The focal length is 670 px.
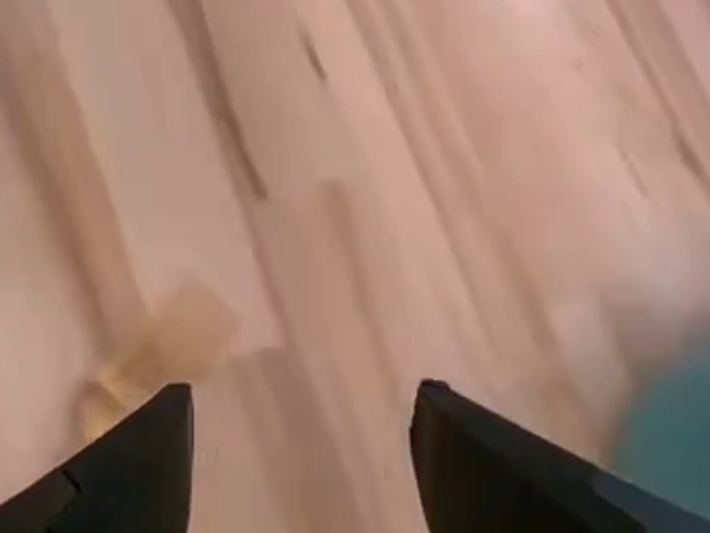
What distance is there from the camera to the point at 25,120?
0.735ft

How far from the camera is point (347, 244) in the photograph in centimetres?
24.5

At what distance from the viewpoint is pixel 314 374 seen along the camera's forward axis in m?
0.228

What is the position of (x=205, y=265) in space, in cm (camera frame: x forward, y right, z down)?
(22.8, -5.2, 0.0)

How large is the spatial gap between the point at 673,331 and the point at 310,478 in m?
0.151

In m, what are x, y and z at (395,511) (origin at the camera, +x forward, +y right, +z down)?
(0.223, 0.013, 0.081)

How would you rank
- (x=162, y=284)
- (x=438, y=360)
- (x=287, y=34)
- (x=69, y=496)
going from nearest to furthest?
(x=69, y=496) → (x=162, y=284) → (x=438, y=360) → (x=287, y=34)

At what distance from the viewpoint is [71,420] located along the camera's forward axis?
0.660 feet

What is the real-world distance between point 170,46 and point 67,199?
0.072 m

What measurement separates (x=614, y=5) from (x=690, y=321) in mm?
139

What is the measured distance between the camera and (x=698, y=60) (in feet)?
1.034

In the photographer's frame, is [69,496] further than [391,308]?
No

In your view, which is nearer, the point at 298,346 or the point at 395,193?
the point at 298,346

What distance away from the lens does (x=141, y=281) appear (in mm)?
220

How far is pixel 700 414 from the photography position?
231mm

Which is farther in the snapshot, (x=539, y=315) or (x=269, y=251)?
(x=539, y=315)

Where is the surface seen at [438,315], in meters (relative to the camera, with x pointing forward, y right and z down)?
(0.248, 0.029, 0.018)

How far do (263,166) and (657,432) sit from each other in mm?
165

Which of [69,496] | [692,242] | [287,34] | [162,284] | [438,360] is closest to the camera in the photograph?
[69,496]

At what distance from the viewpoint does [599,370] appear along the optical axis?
0.259 meters

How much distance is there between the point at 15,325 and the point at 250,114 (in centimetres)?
11.3

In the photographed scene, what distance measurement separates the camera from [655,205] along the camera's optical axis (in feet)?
0.943

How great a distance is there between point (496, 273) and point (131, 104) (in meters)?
0.148
